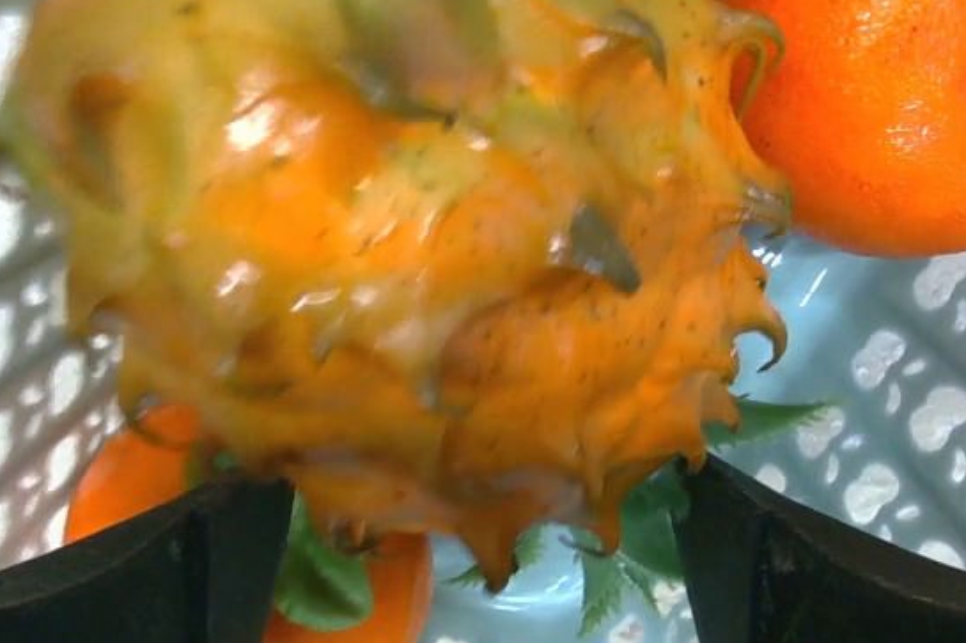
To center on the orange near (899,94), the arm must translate right.
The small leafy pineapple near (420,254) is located 3.0in from the end effector's fingertips.
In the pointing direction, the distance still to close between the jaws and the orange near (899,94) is 1.2in.
